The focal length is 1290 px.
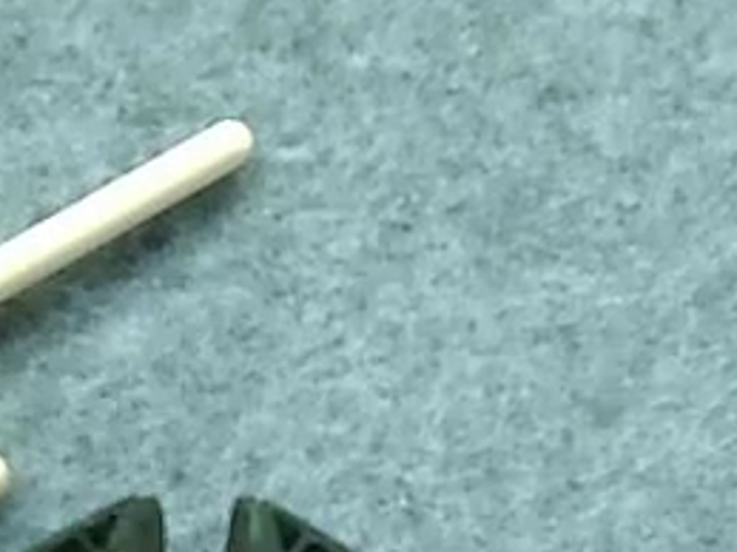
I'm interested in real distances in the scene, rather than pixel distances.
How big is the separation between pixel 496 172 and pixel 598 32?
3.2cm

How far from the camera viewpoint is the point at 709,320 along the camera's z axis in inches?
9.18

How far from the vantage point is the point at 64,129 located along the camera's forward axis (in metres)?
0.220

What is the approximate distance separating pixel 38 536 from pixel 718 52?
146 millimetres

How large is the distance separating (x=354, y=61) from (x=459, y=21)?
2.0 cm

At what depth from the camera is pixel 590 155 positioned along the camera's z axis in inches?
9.25

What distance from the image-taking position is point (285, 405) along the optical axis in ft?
0.719

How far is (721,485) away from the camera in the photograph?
0.750 feet

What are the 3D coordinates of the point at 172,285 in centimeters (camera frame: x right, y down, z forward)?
(-3.4, 0.2, 21.9)

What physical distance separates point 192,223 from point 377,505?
0.057 m

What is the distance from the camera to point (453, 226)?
229 mm

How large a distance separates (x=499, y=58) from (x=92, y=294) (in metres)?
0.083

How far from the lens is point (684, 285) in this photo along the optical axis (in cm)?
23.4

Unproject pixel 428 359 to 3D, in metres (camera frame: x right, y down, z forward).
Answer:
(0.010, 0.014, 0.225)

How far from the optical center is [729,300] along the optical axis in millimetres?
234

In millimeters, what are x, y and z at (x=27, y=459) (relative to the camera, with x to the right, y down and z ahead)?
(-57, 31, 210)

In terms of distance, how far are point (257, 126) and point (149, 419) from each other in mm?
55

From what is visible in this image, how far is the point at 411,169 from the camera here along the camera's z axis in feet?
0.753
